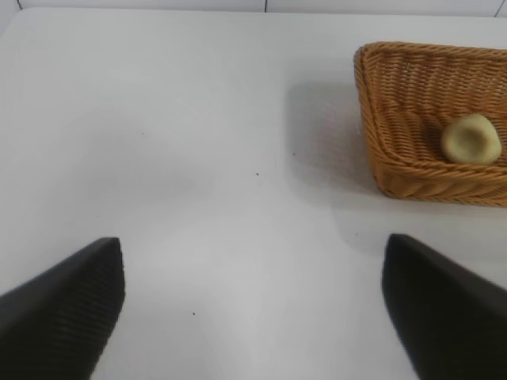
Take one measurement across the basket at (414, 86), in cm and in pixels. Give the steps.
Actual size ≈ 17.9 cm
Edges: (430, 45), (430, 200)
Size in the image = 200 − 45 = 155 px
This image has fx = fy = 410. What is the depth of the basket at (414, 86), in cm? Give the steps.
Distance = focal length × actual size ÷ size in the image = 410 × 17.9 ÷ 155 = 47.3 cm
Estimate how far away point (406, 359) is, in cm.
34.6
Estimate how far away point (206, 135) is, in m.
0.490
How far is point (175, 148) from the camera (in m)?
0.475
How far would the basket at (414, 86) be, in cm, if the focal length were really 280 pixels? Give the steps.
Distance = focal length × actual size ÷ size in the image = 280 × 17.9 ÷ 155 = 32.3 cm
